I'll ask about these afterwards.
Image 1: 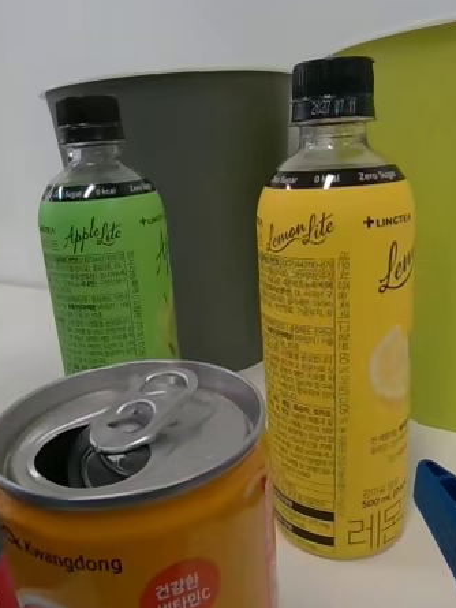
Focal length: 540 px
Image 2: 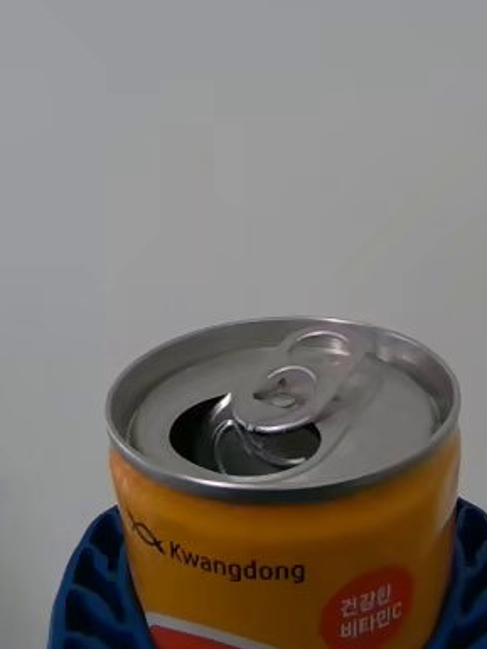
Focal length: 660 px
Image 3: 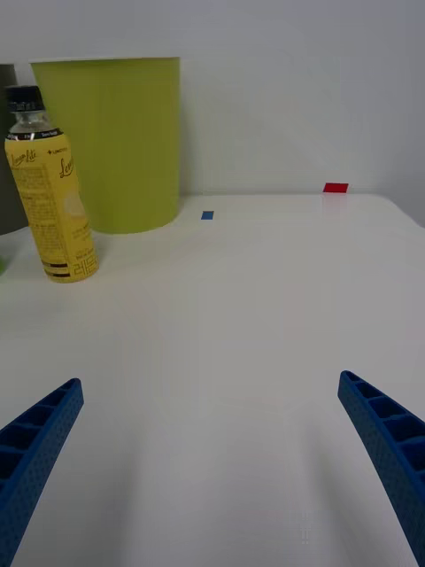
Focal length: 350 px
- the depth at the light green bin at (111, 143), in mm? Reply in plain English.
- Maybe 457 mm.
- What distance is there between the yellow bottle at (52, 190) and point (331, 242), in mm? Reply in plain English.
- About 365 mm, straight-line.
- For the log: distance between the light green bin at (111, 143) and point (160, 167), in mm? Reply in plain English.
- That's roughly 80 mm.
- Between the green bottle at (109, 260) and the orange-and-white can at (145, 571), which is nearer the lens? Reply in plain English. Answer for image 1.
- The orange-and-white can is in front.
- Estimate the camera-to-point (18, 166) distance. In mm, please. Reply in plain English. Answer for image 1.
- I'd say 739 mm.
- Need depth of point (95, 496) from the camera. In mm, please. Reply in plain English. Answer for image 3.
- Close to 213 mm.
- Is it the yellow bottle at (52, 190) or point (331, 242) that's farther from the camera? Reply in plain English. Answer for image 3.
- Point (331, 242) is deeper.
